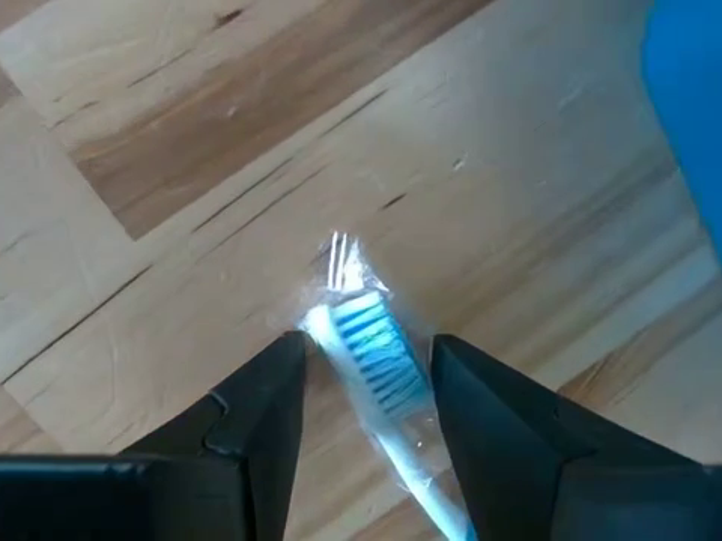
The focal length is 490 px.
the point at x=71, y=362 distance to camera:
96 millimeters
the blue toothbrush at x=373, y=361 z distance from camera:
107 millimeters
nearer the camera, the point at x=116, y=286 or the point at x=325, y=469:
the point at x=116, y=286
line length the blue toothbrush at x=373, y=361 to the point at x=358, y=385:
7 millimeters
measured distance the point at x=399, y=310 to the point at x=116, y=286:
61 millimeters
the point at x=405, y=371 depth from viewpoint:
109 millimeters
